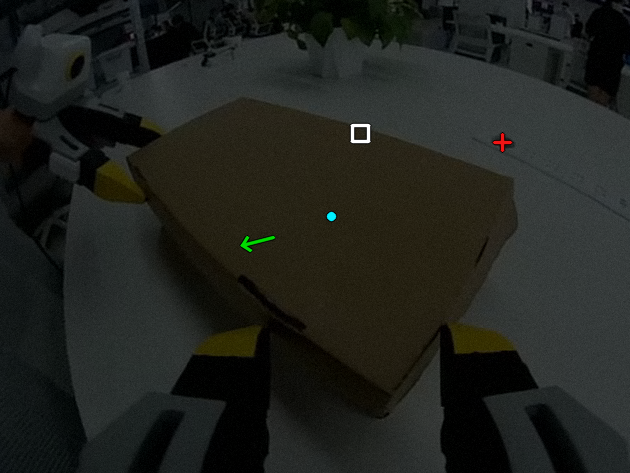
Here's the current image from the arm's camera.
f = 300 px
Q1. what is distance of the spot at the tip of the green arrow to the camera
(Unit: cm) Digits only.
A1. 14.2

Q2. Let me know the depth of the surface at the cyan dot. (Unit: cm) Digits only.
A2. 14.9

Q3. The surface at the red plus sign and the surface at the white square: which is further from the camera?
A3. surface at the red plus sign

